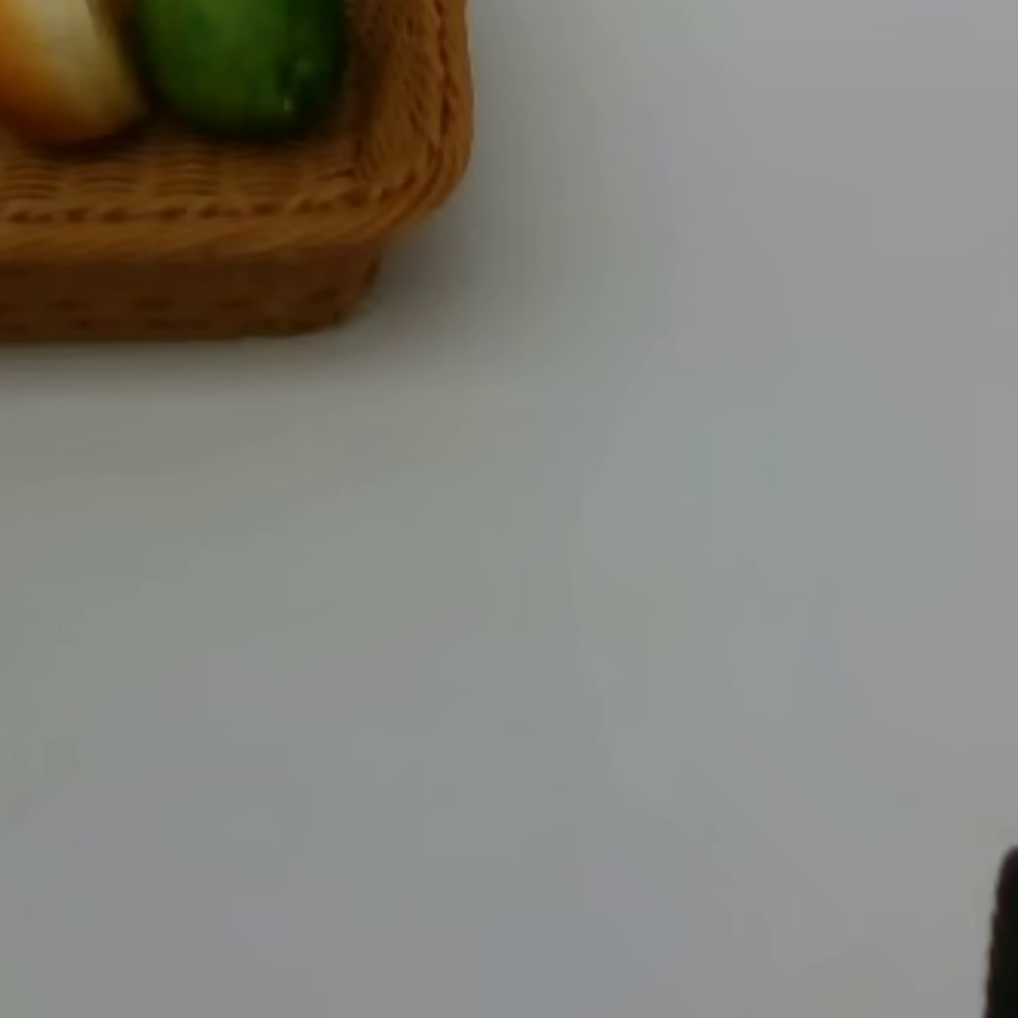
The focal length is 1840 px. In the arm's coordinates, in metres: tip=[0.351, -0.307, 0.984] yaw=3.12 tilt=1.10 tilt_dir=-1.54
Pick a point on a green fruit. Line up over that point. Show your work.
Green fruit: pixel (239, 4)
Spot straight below the gripper: below the image
Gap right in the image ~ -0.033 m
Gap up in the image ~ 0.388 m
Image right, in the arm's axes = (cos(yaw), sin(yaw)) = (cos(3.12), sin(3.12)) = (-1.000, 0.022)
Image up, in the arm's axes = (-sin(yaw), cos(yaw)) = (-0.022, -1.000)
Move = gap right * image right + gap up * image up = -0.033 * (-1.000, 0.022) + 0.388 * (-0.022, -1.000) = (0.024, -0.389) m
New position = tip + move = (0.351, -0.307) + (0.024, -0.389) = (0.375, -0.696) m
Distance to move = sqrt(0.024**2 + (-0.389)**2) = 0.390 m
Lined up before moving (within 0.02 m)? 0.390 >= 0.02, so no
